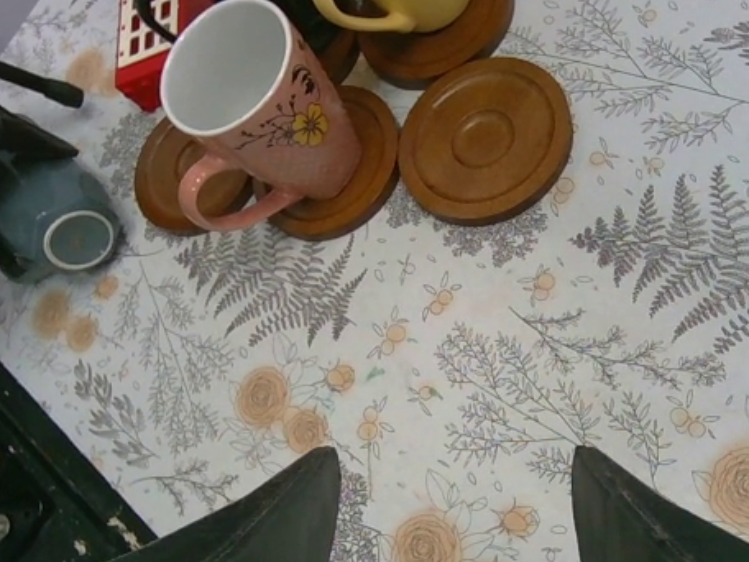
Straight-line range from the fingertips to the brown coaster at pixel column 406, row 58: 14.1 inches.
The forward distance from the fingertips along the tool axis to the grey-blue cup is 11.0 inches.
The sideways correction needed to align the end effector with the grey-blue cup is 10.9 inches left.
